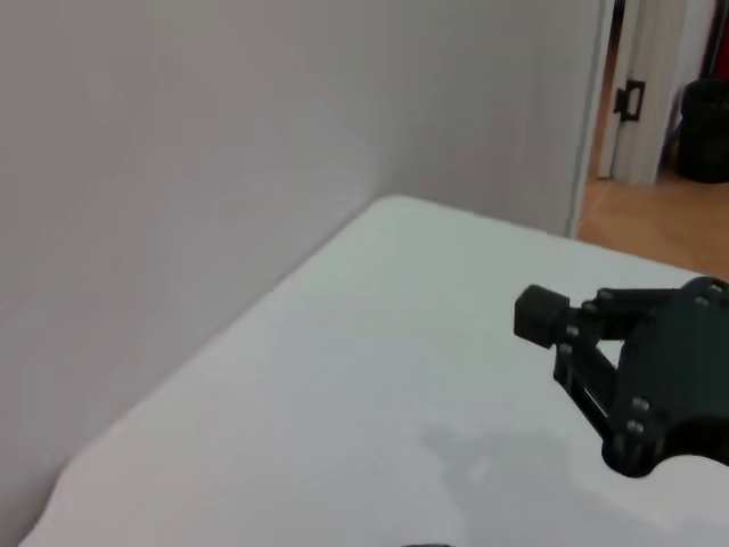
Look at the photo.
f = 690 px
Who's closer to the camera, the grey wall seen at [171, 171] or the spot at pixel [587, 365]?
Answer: The spot at pixel [587, 365].
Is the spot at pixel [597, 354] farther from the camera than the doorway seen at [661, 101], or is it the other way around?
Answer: The doorway seen at [661, 101].
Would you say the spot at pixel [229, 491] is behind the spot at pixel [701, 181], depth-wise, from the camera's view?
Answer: Nope.
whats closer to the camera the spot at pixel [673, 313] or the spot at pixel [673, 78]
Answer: The spot at pixel [673, 313].
